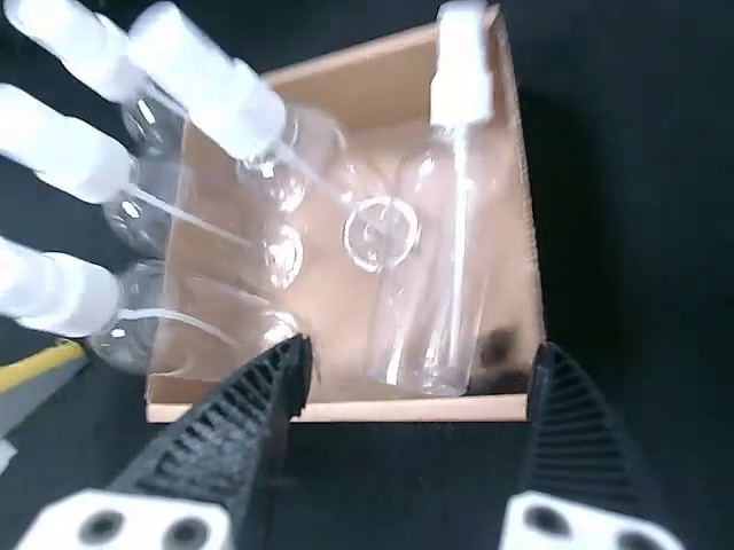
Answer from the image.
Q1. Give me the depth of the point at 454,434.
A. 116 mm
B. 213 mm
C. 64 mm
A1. B. 213 mm

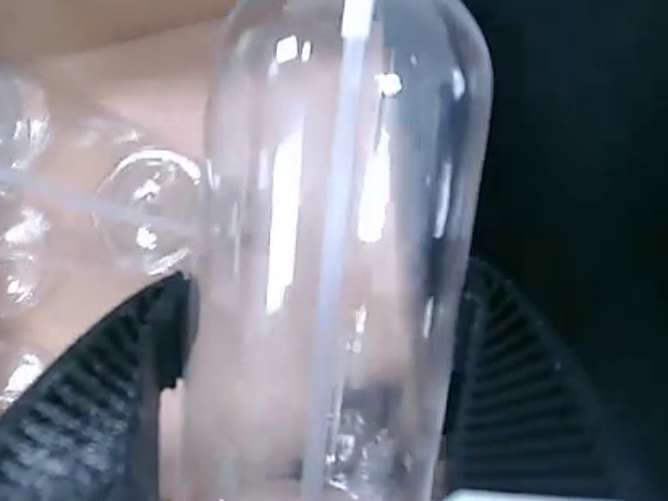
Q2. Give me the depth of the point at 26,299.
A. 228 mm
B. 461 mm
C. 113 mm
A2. A. 228 mm

